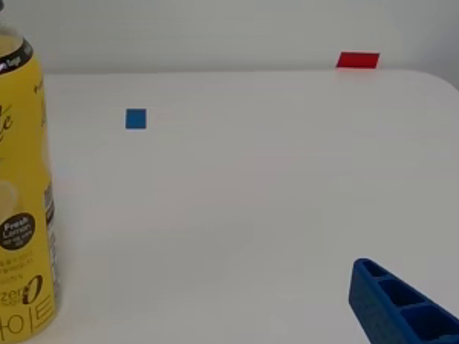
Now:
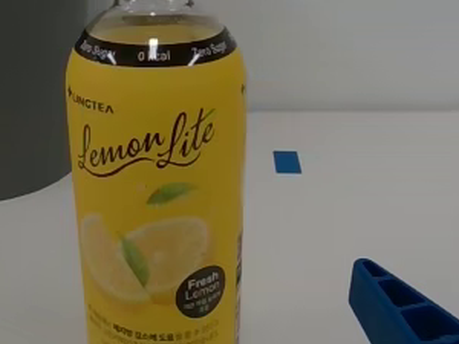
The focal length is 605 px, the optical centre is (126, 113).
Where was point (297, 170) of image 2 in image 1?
[143, 125]
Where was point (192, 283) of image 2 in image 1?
[7, 226]
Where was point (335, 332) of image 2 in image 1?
[144, 256]
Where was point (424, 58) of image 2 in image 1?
[259, 26]
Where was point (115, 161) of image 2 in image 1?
out of view
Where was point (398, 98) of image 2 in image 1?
[239, 60]
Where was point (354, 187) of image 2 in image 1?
[186, 139]
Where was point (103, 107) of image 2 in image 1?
out of view
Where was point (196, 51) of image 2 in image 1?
out of view
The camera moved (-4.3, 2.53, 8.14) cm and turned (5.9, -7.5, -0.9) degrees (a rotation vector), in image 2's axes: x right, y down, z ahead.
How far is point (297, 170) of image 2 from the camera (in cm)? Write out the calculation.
In image 1: (143, 125)
Lens distortion: small
Without the rotation = (143, 125) rotated by (-5.9, 7.5, 0.9) degrees = (223, 189)
Shift in x = 223 − 297 = -74 px
Pixels from centre = 223 − 126 = 97 px
Depth = (focal length × move right − pixels from centre × move ahead) ÷ shift = (605 × (-4.3) − 97 × 8.14) ÷ (-74) = (-2601.5 − 789.58) ÷ (-74) = -3391.08 ÷ (-74) = 45.8 cm
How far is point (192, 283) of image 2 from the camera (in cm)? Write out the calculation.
In image 1: (7, 226)
Lens distortion: small
Without the rotation = (7, 226) rotated by (-5.9, 7.5, 0.9) degrees = (84, 288)
Shift in x = 84 − 192 = -108 px
Pixels from centre = 84 − 126 = -42 px
Depth = (focal length × move right − pixels from centre × move ahead) ÷ shift = (605 × (-4.3) − (-42) × 8.14) ÷ (-108) = (-2601.5 − (-341.88)) ÷ (-108) = -2259.62 ÷ (-108) = 20.9 cm
